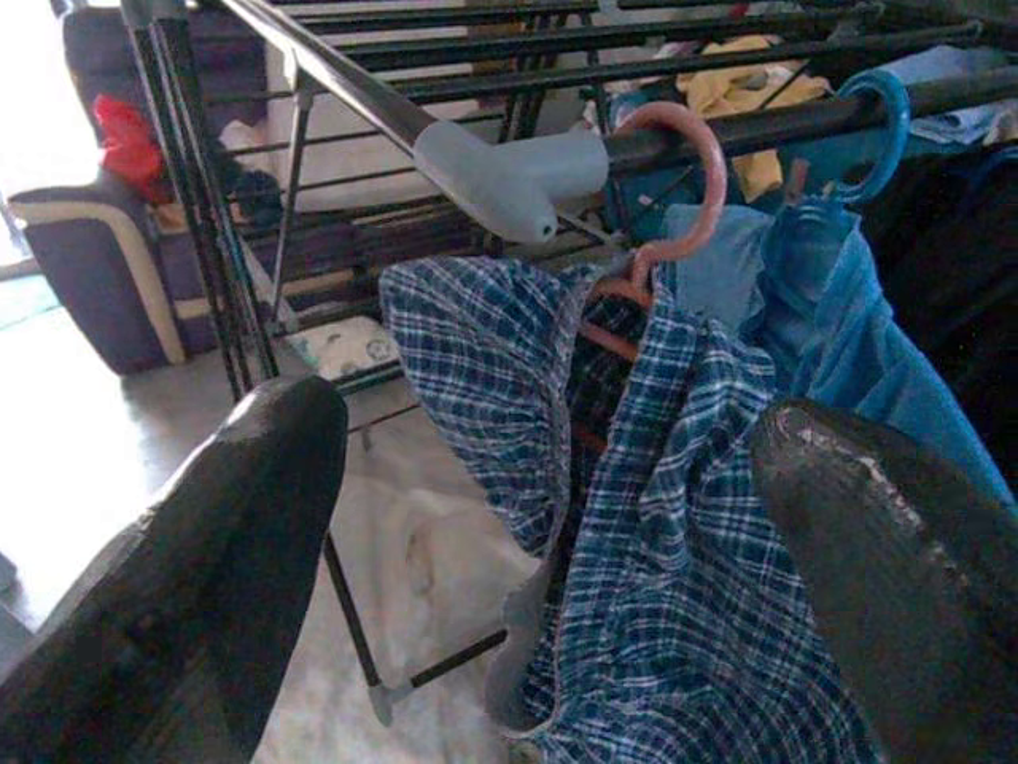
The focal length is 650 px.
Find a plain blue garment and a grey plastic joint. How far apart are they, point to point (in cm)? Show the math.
Plain blue garment: pixel (789, 282), depth ≈ 39.6 cm
Grey plastic joint: pixel (511, 183), depth ≈ 20.6 cm
Gap across the image ≈ 16.9 cm
Depth gap = 39.6 − 20.6 = 19.0 cm
Distance = √(gap across the image² + depth gap²) = √(16.9² + 19.0²) = 25.4 cm
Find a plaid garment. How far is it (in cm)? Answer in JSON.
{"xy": [662, 643], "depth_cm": 36.7}
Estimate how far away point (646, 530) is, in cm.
32.3
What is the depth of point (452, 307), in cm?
33.9
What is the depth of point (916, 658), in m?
0.066
